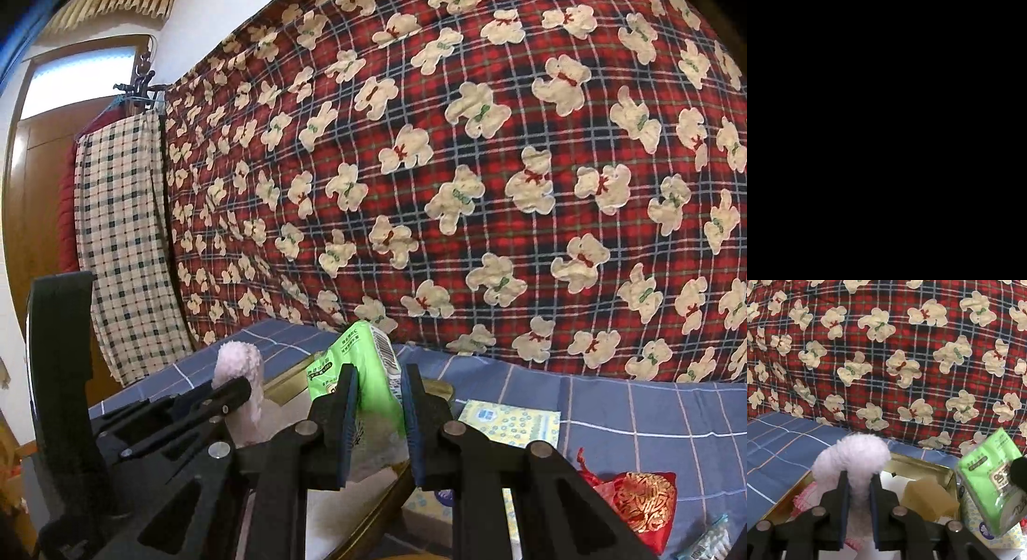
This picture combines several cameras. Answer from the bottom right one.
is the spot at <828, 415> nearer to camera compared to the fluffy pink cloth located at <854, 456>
no
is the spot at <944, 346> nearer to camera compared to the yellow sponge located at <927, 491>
no
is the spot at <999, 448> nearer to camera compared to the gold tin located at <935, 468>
yes
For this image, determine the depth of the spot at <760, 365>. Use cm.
approximately 45.0 centimetres
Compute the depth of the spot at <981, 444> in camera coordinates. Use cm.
approximately 12.2 centimetres
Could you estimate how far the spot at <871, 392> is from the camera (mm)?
approximately 381 millimetres
